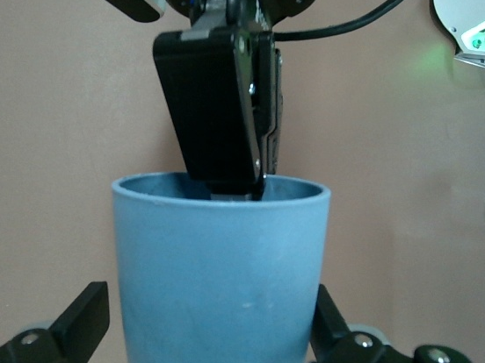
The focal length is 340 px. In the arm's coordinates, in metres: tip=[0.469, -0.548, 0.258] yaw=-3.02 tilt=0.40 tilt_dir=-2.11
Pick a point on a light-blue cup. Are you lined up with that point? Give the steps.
Light-blue cup: pixel (220, 276)
Going straight down, the gripper lands at: (206, 304)
Gap right in the picture ≈ -0.007 m, ignoring height (the point only appears right of the landing spot because of the viewpoint)
Gap up in the picture ≈ 0.017 m
Picture right, in the arm's axes = (cos(yaw), sin(yaw)) = (cos(-3.02), sin(-3.02)) = (-0.993, -0.121)
Picture up, in the arm's axes = (-sin(yaw), cos(yaw)) = (0.121, -0.993)
Move = gap right × picture right + gap up × picture up = -0.007 × (-0.993, -0.121) + 0.017 × (0.121, -0.993) = (0.009, -0.016) m
Target = tip + move = (0.469, -0.548) + (0.009, -0.016) = (0.478, -0.564) m
Distance to move = √(0.009² + (-0.016)²) = 0.018 m
Lined up (within 0.02 m)? 0.018 < 0.02, so yes
